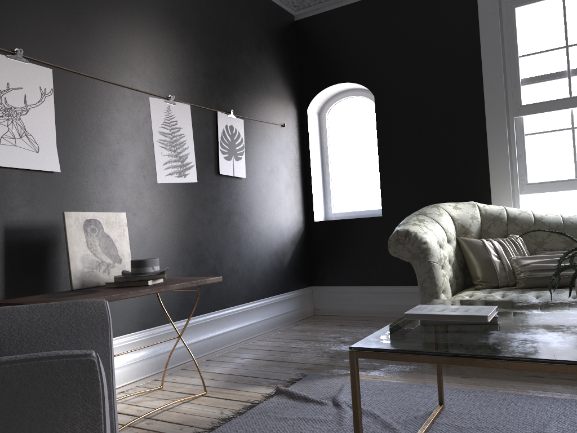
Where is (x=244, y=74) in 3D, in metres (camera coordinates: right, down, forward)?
(-0.43, -1.50, 4.94)

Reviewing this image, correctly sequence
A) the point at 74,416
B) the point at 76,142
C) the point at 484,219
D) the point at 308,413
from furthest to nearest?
the point at 484,219
the point at 76,142
the point at 308,413
the point at 74,416

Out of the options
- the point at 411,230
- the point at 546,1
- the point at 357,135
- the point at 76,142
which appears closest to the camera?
the point at 76,142

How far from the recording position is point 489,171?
191 inches

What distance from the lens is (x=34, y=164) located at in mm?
2937

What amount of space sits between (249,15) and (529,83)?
2.78 metres

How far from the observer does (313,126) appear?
594 centimetres

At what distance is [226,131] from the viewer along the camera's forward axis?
15.1 feet

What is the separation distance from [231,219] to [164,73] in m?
1.40

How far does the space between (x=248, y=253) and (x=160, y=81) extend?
1.76 metres

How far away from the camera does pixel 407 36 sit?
523 centimetres

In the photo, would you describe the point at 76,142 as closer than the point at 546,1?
Yes

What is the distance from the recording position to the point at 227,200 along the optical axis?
4569 mm

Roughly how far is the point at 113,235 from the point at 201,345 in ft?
4.65

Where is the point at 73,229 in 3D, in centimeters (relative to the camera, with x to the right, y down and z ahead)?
(-122, 2, 283)

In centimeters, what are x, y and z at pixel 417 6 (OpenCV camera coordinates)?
(133, -228, 517)

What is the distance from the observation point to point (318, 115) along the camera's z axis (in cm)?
609

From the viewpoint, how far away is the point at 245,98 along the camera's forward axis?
4.93 metres

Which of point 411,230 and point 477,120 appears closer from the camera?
point 411,230

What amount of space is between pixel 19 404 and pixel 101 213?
2472 millimetres

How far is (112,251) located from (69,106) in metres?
0.99

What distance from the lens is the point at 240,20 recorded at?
4.93m

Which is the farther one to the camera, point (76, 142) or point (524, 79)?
point (524, 79)
